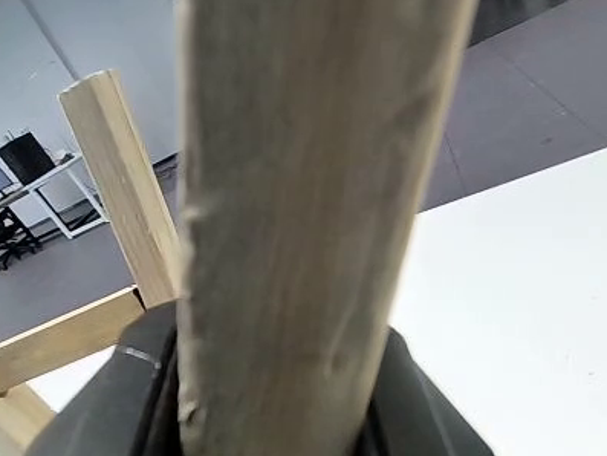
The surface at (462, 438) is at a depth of 6.0 centimetres.
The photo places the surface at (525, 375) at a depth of 23.8 centimetres.
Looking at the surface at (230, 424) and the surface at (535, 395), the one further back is the surface at (535, 395).
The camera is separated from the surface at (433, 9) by 4.8 centimetres.
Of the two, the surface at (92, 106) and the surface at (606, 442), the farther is the surface at (606, 442).
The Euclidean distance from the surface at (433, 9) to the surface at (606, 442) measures 21.5 centimetres.
